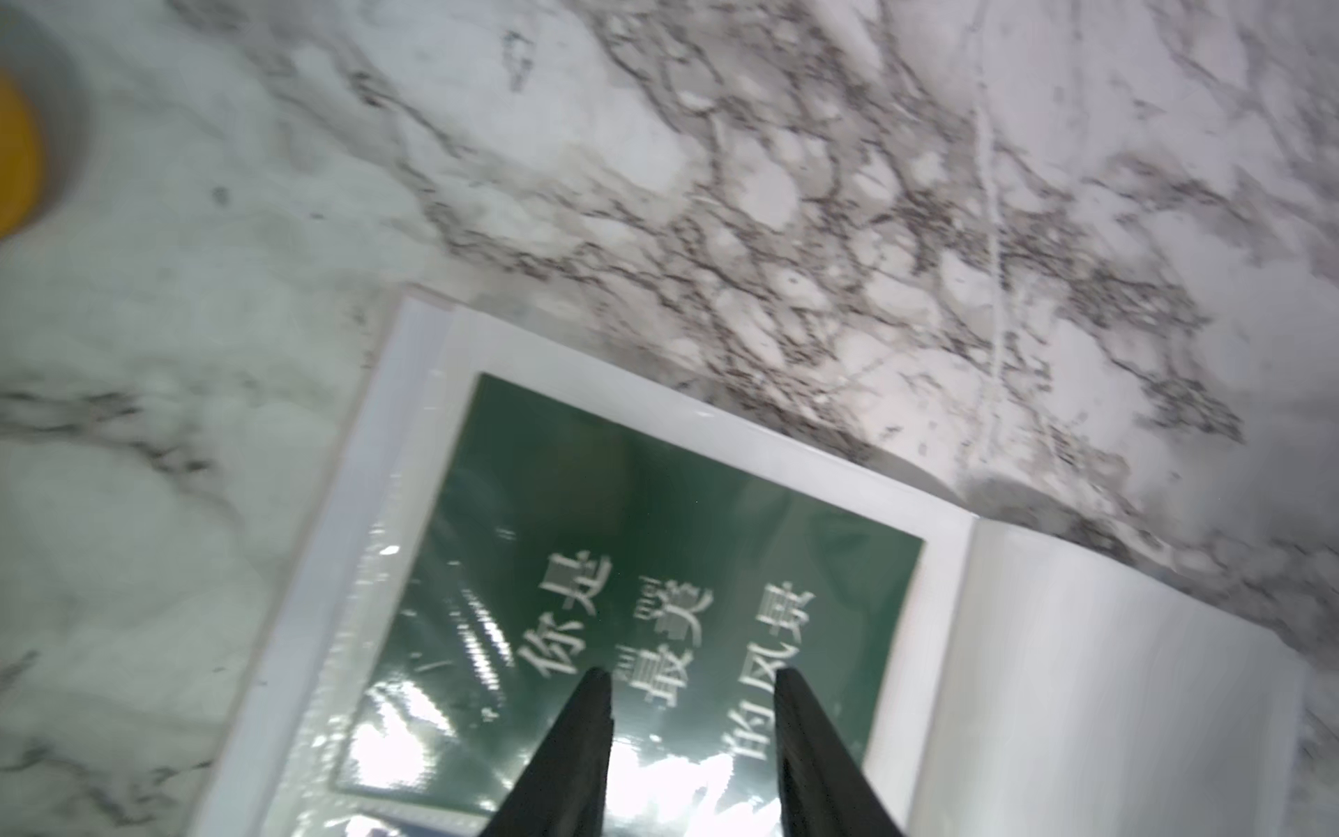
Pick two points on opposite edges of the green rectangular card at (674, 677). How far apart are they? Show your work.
Physical size ≈ 13.9 cm
Edges: (409, 580), (864, 747)
Apparent size = sqrt((864 - 409)^2 + (747 - 580)^2) = 485 px
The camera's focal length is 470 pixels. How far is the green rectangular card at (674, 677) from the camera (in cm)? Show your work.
Distance from the camera = focal length * physical size / apparent size = 470 * 13.9 / 485 = 13.5 cm
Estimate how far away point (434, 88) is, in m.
0.126
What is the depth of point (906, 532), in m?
0.149
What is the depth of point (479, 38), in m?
0.129
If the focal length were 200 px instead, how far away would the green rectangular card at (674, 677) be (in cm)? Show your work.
Distance from the camera = focal length * physical size / apparent size = 200 * 13.9 / 485 = 5.7 cm
